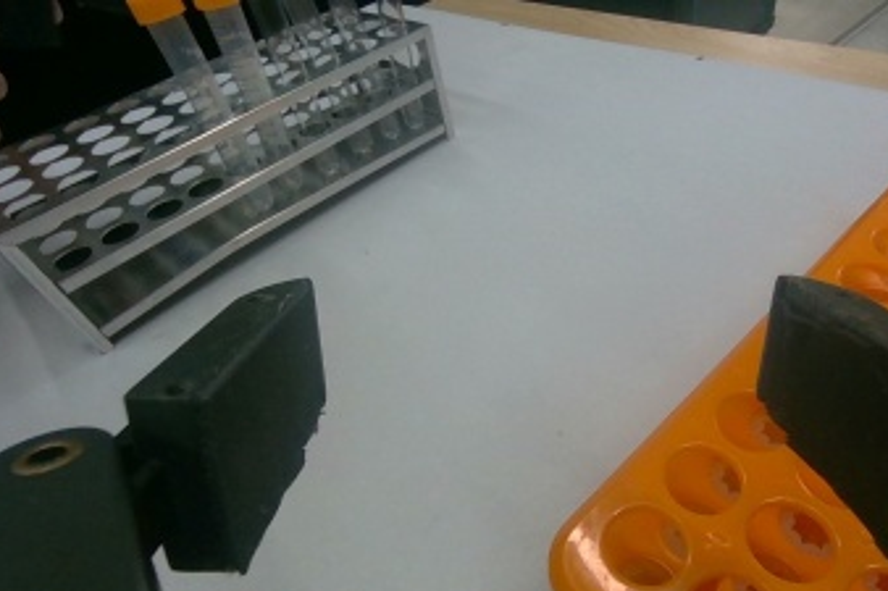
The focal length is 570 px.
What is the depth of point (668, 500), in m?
0.136
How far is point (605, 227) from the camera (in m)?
0.291
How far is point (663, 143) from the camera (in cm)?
34.1
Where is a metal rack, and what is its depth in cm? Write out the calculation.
Location: (166, 216)
Edges: (16, 265), (440, 80)
Size in the image = sqrt((440 - 16)^2 + (265 - 80)^2) = 463 px
Actual size: about 23.9 cm
Distance from the camera = focal length * actual size / size in the image = 570 * 23.9 / 463 = 29.4 cm
